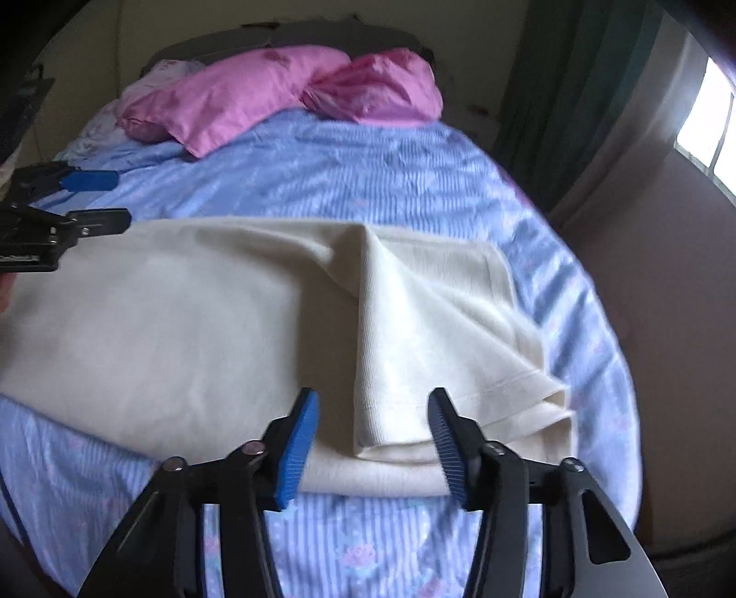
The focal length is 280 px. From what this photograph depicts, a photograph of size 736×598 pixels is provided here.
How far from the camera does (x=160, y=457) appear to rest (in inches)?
5.62

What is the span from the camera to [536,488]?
0.199 ft

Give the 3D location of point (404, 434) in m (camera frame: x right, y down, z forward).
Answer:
(0.019, 0.071, 0.158)

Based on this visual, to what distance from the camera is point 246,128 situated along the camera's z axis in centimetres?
40.1

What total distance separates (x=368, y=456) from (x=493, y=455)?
0.12 m

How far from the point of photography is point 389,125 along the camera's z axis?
510 mm

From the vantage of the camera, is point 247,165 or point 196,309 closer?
point 196,309

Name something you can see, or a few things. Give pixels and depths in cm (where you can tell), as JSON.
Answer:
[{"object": "blue bedcover", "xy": [368, 175], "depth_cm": 36.0}, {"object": "dark headboard", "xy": [294, 36]}]

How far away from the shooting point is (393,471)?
0.17 m

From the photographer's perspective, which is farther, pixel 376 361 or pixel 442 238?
pixel 442 238

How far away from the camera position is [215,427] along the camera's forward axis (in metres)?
0.17

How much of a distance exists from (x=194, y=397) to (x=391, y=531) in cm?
16.8

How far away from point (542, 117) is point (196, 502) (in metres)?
1.82

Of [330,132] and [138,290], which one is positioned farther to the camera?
[330,132]

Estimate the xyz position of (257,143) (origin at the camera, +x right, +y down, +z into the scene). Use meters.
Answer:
(-0.199, -0.300, 0.396)

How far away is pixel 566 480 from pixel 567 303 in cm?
26.8

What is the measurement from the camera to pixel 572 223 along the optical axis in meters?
1.03

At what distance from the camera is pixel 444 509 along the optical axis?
0.16 m
